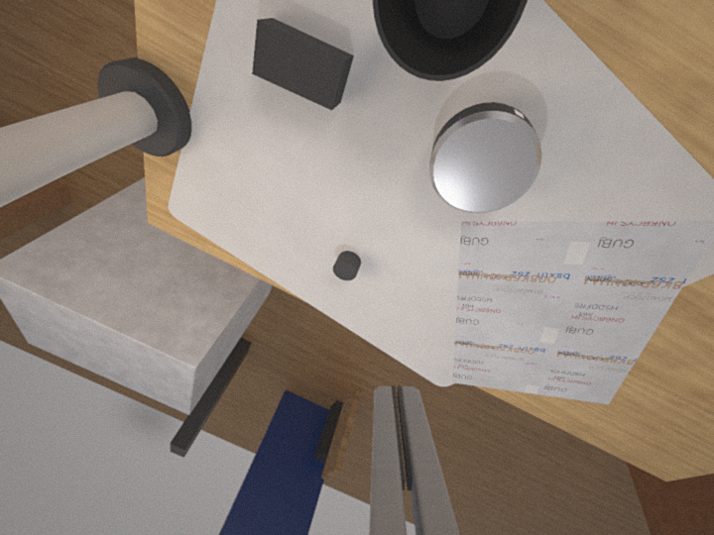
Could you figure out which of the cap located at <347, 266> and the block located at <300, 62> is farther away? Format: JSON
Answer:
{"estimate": "cap"}
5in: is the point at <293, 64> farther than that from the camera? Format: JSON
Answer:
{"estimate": true}
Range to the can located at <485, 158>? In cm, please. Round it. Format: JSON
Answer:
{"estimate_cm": 25}
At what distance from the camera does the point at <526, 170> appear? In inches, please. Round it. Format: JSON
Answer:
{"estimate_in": 10}
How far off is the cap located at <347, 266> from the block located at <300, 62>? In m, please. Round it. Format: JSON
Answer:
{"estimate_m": 0.21}
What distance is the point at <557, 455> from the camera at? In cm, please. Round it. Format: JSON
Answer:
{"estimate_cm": 219}
